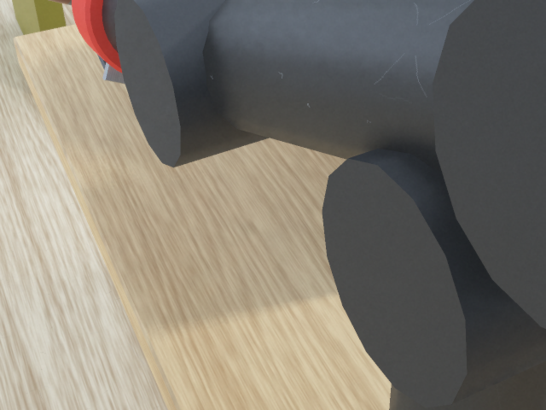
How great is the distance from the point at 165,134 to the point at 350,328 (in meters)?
0.192

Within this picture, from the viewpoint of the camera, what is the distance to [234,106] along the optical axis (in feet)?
1.193

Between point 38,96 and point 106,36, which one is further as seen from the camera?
point 38,96

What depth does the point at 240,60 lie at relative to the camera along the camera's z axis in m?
0.344

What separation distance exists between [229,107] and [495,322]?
0.164 meters

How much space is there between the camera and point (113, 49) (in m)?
0.527

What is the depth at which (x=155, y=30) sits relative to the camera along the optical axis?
1.223 feet

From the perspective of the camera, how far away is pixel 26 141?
7.036 feet

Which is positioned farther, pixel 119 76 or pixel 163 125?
pixel 119 76

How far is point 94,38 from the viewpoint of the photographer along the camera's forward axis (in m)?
0.520

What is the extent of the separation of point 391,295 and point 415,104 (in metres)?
0.062

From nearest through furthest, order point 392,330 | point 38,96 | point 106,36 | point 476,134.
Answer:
1. point 476,134
2. point 392,330
3. point 106,36
4. point 38,96

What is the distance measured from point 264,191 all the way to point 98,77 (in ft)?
0.729

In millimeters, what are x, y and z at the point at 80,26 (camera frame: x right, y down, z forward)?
(-115, -107, 537)

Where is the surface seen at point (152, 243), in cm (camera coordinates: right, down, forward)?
(-8.1, 2.6, 59.9)

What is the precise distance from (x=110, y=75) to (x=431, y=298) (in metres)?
0.372

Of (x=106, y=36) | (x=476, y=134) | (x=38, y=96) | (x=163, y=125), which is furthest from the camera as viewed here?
(x=38, y=96)

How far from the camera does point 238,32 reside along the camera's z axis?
35.2cm

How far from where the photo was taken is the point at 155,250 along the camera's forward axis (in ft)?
1.948

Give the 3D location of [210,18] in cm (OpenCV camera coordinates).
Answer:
(-2.7, -7.9, 38.1)

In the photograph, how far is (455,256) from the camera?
23.9 cm

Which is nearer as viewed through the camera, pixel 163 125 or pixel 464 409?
pixel 464 409
